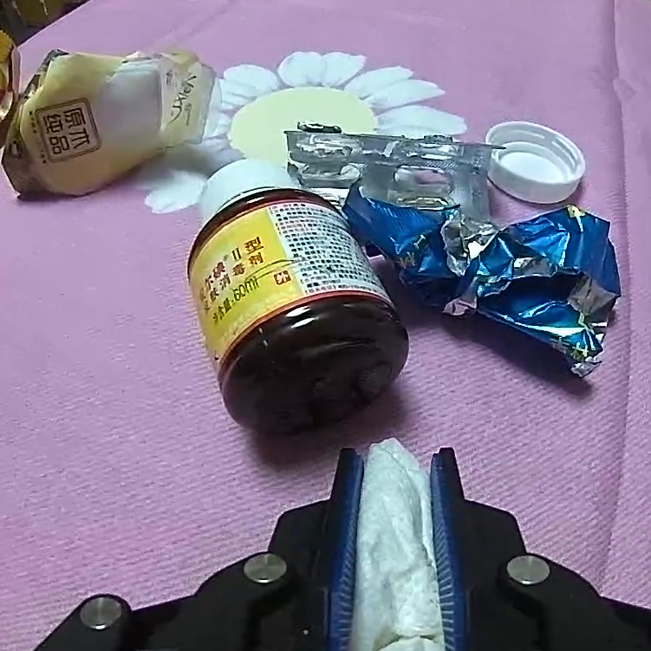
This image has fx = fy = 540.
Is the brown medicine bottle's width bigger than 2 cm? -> Yes.
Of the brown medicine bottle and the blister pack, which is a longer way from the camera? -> blister pack
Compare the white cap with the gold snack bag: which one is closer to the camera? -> gold snack bag
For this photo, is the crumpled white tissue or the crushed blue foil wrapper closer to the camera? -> crumpled white tissue
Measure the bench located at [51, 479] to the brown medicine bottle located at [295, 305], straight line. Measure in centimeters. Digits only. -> 8.6
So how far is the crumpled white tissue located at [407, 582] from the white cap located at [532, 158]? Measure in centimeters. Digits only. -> 16.7
